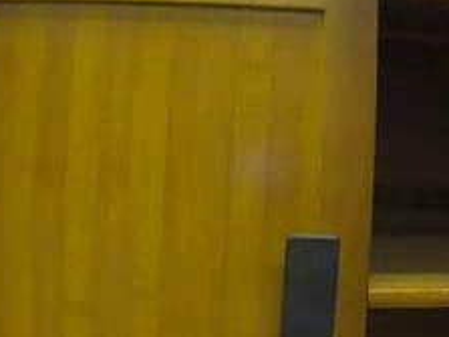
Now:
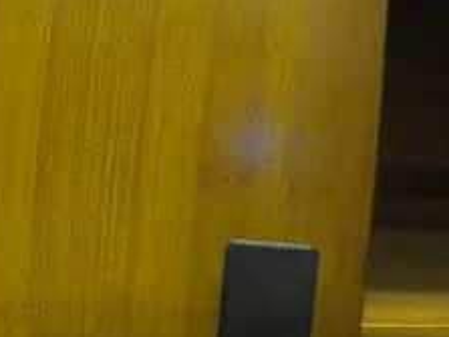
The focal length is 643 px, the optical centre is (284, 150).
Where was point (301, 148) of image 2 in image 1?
[328, 179]
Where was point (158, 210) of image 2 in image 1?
[241, 222]
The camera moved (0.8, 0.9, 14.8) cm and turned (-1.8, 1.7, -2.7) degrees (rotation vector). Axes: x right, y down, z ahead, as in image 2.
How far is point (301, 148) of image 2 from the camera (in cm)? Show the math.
Match in image 1: (328, 179)
Lens distortion: too large to triangulate
Depth by eye ≈ 23.8 cm
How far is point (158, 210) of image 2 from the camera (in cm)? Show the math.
Match in image 1: (241, 222)
Lens distortion: too large to triangulate
Depth by eye ≈ 23.2 cm
